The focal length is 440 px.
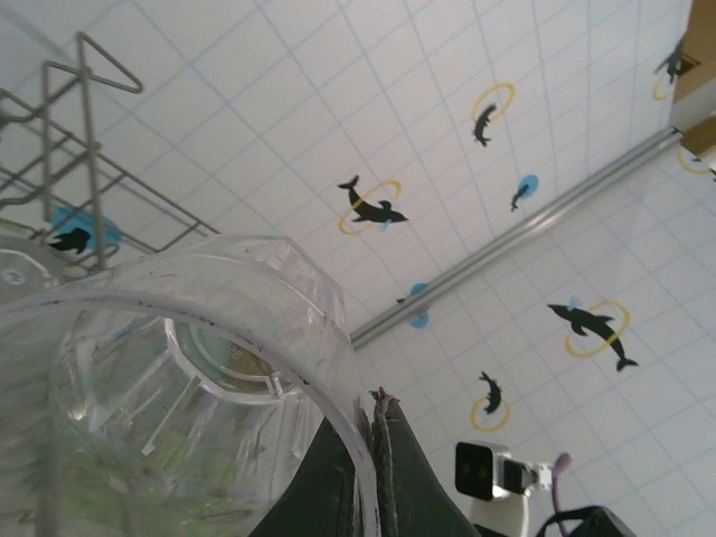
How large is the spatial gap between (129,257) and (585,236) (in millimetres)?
875

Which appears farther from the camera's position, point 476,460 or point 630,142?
point 630,142

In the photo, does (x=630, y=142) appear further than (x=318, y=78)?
Yes

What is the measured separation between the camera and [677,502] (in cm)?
70.4

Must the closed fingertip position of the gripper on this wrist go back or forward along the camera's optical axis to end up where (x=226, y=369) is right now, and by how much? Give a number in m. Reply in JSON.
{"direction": "forward", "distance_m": 0.061}

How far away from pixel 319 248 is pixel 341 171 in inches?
6.47

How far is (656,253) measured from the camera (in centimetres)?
86.3

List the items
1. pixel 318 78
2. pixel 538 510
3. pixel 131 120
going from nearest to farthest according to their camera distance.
1. pixel 131 120
2. pixel 318 78
3. pixel 538 510

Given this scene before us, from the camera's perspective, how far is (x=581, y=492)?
0.76 m

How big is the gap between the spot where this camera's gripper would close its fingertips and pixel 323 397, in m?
0.03

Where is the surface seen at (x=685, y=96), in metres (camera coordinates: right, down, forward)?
(0.732, -0.387, 0.966)

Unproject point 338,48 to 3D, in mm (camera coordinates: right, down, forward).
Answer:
(-22, -263, 518)

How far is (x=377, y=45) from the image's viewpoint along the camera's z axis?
1.755ft

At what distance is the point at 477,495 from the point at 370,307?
660mm

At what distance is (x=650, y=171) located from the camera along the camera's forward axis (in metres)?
0.93

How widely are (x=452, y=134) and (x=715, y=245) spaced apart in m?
0.57

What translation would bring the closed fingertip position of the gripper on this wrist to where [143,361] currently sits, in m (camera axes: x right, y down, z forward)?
(-0.072, -0.002, 0.050)

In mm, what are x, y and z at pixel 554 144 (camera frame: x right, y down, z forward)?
(374, -238, 824)

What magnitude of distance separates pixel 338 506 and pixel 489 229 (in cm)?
95.1

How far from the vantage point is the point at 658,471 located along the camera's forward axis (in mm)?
729

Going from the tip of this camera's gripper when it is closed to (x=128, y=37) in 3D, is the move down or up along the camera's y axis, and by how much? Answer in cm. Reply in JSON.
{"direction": "up", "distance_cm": 26.0}

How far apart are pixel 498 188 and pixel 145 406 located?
81.9 centimetres

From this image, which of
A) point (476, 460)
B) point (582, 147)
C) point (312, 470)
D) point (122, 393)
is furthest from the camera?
point (582, 147)

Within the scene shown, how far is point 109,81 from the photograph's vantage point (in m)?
0.44

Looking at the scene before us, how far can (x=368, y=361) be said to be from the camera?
1.03 metres

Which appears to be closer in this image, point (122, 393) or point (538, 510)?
point (122, 393)

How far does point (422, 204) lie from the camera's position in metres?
0.80
